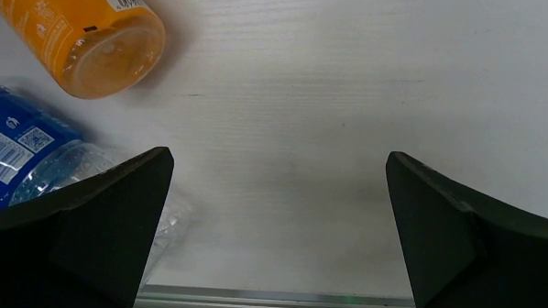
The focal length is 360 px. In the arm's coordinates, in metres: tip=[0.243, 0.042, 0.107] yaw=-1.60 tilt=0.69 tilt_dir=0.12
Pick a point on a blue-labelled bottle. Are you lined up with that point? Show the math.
Blue-labelled bottle: at (28, 156)
Spot straight below the gripper: (302, 116)
Error right in the picture ≈ -0.157 m
Error up in the picture ≈ -0.018 m
Picture right, in the arm's axes = (cos(yaw), sin(yaw)) = (cos(-1.60), sin(-1.60)) = (-0.029, -1.000)
Picture up, in the arm's axes = (-sin(yaw), cos(yaw)) = (1.000, -0.029)
Move = error right × picture right + error up × picture up = -0.157 × (-0.029, -1.000) + (-0.018) × (1.000, -0.029) = (-0.013, 0.158) m
Goal = tip + move = (0.243, 0.042) + (-0.013, 0.158) = (0.230, 0.200) m
Distance to move = √((-0.013)² + 0.158²) = 0.159 m
Lined up (within 0.02 m)? 0.159 ≥ 0.02, so no
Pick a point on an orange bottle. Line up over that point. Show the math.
Orange bottle: at (78, 14)
Spot straight below the gripper: (302, 116)
Error right in the picture ≈ -0.101 m
Error up in the picture ≈ 0.061 m
Picture right, in the arm's axes = (cos(yaw), sin(yaw)) = (cos(-1.60), sin(-1.60)) = (-0.029, -1.000)
Picture up, in the arm's axes = (-sin(yaw), cos(yaw)) = (1.000, -0.029)
Move = error right × picture right + error up × picture up = -0.101 × (-0.029, -1.000) + 0.061 × (1.000, -0.029) = (0.064, 0.099) m
Goal = tip + move = (0.243, 0.042) + (0.064, 0.099) = (0.307, 0.141) m
Distance to move = √(0.064² + 0.099²) = 0.118 m
Lined up before moving (within 0.02 m)? 0.118 ≥ 0.02, so no
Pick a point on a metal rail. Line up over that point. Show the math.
Metal rail: at (276, 302)
Spot straight below the gripper: (302, 116)
Error right in the picture ≈ -0.021 m
Error up in the picture ≈ -0.153 m
Picture right, in the arm's axes = (cos(yaw), sin(yaw)) = (cos(-1.60), sin(-1.60)) = (-0.029, -1.000)
Picture up, in the arm's axes = (-sin(yaw), cos(yaw)) = (1.000, -0.029)
Move = error right × picture right + error up × picture up = -0.021 × (-0.029, -1.000) + (-0.153) × (1.000, -0.029) = (-0.152, 0.025) m
Goal = tip + move = (0.243, 0.042) + (-0.152, 0.025) = (0.091, 0.067) m
Distance to move = √((-0.152)² + 0.025²) = 0.154 m
Lined up before moving (within 0.02 m)? 0.154 ≥ 0.02, so no
